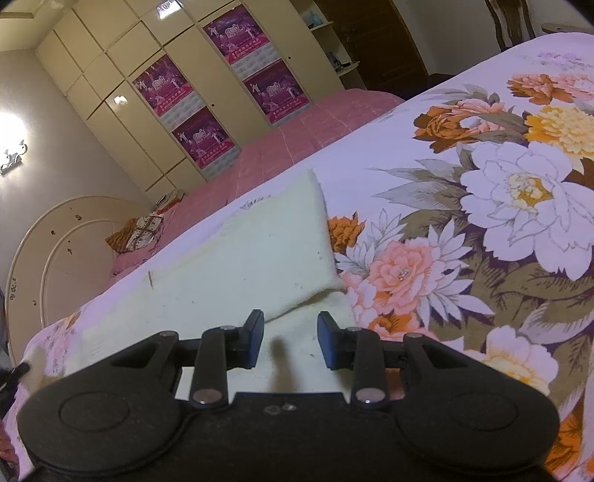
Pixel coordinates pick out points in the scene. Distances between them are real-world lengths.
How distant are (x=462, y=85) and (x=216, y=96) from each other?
2297 mm

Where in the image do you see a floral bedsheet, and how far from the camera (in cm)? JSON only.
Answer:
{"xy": [483, 223], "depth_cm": 15.5}

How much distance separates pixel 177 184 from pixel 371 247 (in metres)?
2.614

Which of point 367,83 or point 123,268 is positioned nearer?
point 123,268

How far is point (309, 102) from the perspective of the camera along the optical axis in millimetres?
2243

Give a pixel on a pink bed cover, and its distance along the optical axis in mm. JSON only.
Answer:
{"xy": [297, 141], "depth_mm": 1364}

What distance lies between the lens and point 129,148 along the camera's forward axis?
7.072 ft

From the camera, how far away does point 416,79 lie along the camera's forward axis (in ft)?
8.563

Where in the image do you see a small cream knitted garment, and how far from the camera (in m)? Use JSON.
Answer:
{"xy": [238, 260], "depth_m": 0.283}

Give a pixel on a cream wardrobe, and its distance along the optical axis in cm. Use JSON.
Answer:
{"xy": [111, 122], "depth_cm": 197.3}

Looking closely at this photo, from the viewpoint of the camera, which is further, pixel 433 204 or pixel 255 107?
pixel 255 107

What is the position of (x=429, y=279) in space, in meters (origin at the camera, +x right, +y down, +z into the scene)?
(0.085, 0.016, 0.155)

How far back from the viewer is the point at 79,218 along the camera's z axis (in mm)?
1468

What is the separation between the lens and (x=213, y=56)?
6.111 feet

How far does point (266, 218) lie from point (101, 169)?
2425 millimetres

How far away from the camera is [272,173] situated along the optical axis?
119.4cm

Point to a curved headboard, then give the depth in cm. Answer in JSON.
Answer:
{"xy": [56, 260], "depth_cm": 115.9}

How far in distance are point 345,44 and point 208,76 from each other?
5.031 feet

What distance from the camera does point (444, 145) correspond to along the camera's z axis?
23.2 centimetres

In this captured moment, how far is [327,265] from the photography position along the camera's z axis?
206 mm

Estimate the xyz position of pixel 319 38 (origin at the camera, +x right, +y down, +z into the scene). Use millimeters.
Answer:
(285, -2229, 2227)

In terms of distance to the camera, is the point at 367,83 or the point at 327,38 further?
the point at 367,83
